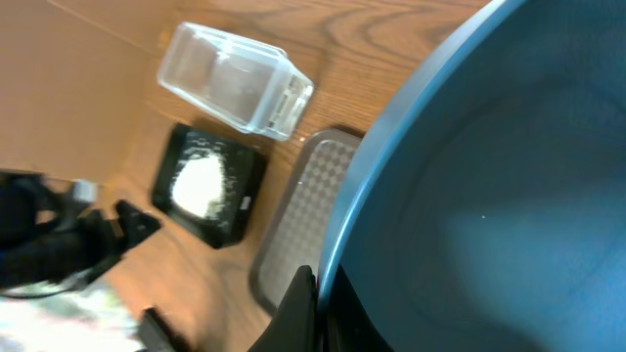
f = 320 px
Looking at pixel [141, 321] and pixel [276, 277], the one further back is pixel [141, 321].
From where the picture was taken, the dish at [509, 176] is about 122 mm away.
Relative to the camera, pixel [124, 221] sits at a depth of 414 mm.
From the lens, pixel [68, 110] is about 745 mm away.
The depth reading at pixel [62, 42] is 695 mm.
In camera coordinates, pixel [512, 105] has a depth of 111 mm.
